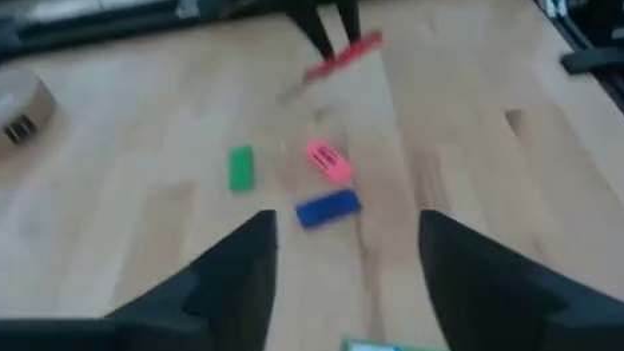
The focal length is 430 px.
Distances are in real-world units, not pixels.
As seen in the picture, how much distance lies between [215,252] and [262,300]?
0.015 meters

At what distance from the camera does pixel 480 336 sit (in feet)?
0.255

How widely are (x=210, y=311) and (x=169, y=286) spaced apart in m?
0.011

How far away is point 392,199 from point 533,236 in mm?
102

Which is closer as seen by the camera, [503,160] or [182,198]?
[503,160]

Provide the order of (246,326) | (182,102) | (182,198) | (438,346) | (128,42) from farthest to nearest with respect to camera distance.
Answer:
(128,42) → (182,102) → (182,198) → (438,346) → (246,326)

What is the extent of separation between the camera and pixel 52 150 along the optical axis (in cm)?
45.8

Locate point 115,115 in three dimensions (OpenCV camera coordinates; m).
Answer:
(-0.220, -0.067, 0.479)

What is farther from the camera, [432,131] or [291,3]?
[432,131]

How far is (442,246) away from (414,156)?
0.926 ft

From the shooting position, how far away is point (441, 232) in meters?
0.091

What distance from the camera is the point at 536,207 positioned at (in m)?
0.314

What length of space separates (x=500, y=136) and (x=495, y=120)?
0.021m

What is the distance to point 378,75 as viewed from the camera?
446mm

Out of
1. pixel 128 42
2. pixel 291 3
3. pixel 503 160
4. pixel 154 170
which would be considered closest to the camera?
pixel 291 3

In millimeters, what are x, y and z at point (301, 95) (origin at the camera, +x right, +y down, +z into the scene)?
(-11, -83, 446)

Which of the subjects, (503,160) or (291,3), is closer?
(291,3)

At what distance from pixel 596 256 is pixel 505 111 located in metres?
0.149

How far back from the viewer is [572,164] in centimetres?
33.2

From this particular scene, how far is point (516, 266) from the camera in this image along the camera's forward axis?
7.5cm

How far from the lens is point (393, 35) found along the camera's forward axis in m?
0.490

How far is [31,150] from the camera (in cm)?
46.5

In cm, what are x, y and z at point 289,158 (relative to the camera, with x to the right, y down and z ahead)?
(-2.1, -1.6, 39.0)
